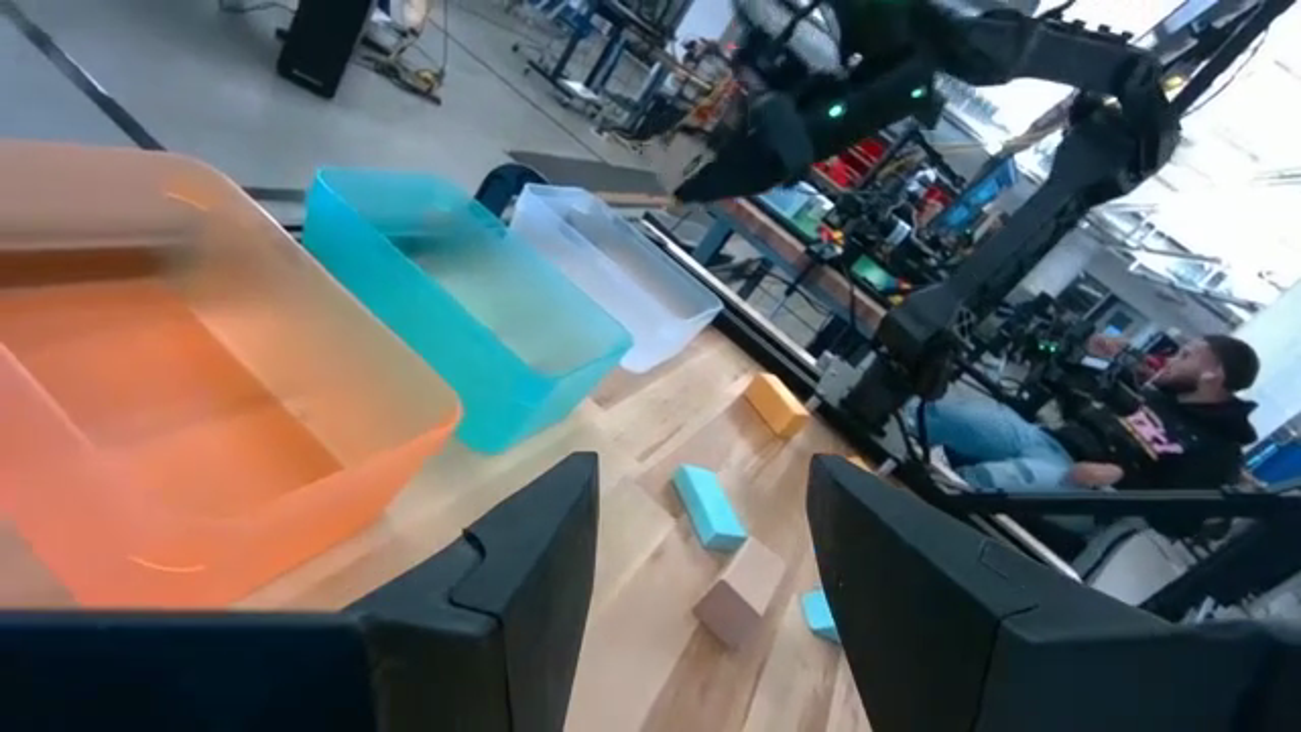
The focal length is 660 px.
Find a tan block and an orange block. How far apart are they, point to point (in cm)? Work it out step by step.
Tan block: at (734, 602), depth ≈ 35.1 cm
Orange block: at (769, 397), depth ≈ 64.5 cm
Offset in the image plane ≈ 12.0 cm
Depth offset = 64.5 - 35.1 = 29.4 cm
Distance = √(offset in the image plane² + depth offset²) = √(12.0² + 29.4²) = 31.8 cm
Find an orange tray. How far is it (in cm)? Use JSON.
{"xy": [228, 417], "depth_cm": 28.3}
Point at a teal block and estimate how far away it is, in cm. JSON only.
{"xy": [716, 521], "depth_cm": 42.3}
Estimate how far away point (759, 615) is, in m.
0.346
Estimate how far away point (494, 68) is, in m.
4.922
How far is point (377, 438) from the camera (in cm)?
29.4
